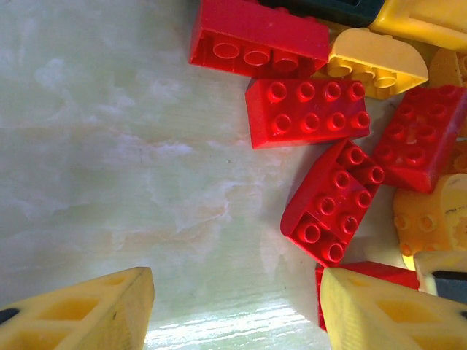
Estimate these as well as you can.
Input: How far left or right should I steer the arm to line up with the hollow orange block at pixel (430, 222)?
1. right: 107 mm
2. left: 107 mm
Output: 1. right: 107 mm
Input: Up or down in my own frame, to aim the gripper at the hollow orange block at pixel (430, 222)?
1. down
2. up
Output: 1. down
